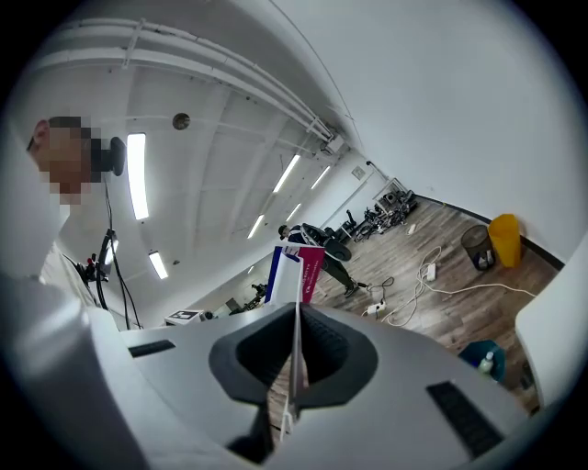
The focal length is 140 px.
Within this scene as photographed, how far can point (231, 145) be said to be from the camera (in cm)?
250.6

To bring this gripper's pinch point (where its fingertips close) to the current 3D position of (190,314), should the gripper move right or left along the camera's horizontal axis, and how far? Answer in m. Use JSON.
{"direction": "left", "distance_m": 0.207}

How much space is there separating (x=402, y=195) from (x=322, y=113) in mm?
3147

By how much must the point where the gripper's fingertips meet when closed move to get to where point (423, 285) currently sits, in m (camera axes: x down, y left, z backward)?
(0.431, -1.236, -0.938)

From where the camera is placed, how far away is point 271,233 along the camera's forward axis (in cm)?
598.8

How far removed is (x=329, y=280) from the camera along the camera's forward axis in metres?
3.738

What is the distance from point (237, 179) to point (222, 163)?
683mm

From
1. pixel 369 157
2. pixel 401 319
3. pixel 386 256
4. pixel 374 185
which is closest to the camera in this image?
pixel 401 319

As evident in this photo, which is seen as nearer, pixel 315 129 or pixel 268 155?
pixel 315 129

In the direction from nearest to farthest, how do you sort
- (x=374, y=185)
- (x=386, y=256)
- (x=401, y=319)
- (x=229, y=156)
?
(x=401, y=319) → (x=386, y=256) → (x=229, y=156) → (x=374, y=185)

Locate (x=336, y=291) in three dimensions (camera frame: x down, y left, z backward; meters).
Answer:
(1.155, -0.827, -2.756)

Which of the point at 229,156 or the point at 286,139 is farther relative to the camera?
the point at 286,139

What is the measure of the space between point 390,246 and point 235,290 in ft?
19.468

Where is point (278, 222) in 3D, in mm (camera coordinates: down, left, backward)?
(-625, 828, -6215)

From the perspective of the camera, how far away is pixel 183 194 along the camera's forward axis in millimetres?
2560

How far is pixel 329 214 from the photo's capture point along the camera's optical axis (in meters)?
5.806

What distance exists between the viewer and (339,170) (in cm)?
521.1

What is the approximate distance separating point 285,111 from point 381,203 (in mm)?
4202

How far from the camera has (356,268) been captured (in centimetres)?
294.5

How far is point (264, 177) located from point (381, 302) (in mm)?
4171

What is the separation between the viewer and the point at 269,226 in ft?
20.292

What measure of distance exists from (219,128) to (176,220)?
2.478 m

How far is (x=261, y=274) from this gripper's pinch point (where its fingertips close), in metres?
6.016

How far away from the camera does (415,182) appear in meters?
2.174

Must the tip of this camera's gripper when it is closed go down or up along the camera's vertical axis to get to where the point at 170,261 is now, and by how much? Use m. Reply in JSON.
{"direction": "down", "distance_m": 0.763}

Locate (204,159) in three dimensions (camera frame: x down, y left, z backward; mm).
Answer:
(-1582, 1897, -2327)

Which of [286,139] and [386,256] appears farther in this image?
[286,139]
